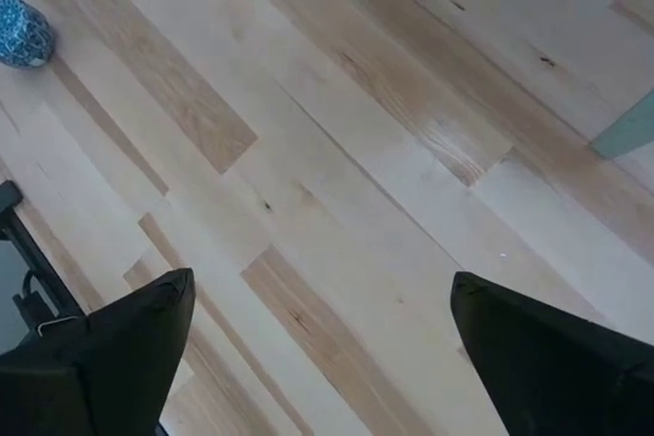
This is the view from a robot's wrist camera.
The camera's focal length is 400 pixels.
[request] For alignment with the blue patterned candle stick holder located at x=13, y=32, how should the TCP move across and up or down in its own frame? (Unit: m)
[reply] left 0.267 / up 0.092
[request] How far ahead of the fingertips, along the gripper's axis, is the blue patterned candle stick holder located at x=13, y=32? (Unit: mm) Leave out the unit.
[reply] 306
